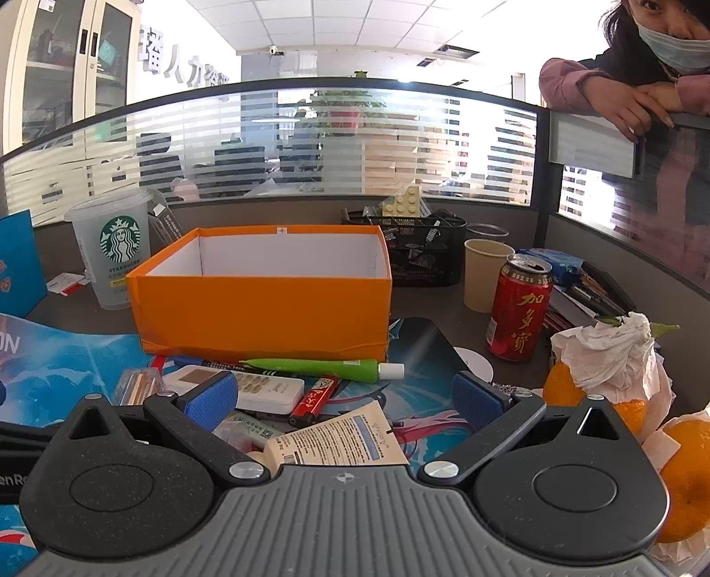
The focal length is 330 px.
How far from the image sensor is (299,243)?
480mm

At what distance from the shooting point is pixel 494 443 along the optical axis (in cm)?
5.9

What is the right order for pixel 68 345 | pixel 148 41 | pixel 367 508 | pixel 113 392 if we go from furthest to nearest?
pixel 148 41 > pixel 68 345 > pixel 113 392 > pixel 367 508

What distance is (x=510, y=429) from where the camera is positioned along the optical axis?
2.49 inches

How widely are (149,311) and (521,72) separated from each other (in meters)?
5.76

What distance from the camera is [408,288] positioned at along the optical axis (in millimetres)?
529

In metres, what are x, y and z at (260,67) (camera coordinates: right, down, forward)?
(-1.193, -3.310, 3.887)

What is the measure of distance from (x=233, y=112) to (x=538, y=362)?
609 millimetres

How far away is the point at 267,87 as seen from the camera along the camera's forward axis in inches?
19.17

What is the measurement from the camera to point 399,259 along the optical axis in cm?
53.0

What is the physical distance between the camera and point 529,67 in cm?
352.6

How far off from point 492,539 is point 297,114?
0.60 meters

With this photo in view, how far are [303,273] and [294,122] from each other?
0.887 feet

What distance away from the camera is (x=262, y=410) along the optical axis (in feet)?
0.84

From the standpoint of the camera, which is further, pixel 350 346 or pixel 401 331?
pixel 401 331

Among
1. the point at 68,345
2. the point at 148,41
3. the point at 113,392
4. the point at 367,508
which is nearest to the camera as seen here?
the point at 367,508

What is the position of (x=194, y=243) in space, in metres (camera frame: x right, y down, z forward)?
(-0.225, -0.079, 0.465)

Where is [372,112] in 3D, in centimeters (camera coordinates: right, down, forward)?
(5.1, -32.0, 51.7)

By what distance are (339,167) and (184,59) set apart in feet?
9.62

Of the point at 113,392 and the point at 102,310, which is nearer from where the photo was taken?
the point at 113,392

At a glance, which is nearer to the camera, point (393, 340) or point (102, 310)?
point (393, 340)

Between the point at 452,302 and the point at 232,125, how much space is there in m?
0.48

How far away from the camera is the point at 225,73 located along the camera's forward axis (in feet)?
10.88
